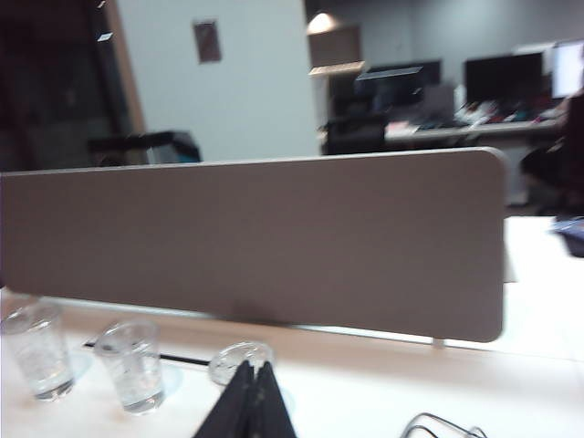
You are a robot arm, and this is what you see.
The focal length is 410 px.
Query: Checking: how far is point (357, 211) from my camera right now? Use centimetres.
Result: The depth is 69 cm.
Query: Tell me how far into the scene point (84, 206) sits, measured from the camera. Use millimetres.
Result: It's about 910 mm away.
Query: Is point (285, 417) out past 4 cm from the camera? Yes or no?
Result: yes
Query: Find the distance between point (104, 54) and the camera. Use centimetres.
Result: Somewhere near 392 cm.
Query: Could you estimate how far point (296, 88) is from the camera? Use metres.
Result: The camera is 2.44 m from point (296, 88).
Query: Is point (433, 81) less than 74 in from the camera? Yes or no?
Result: no
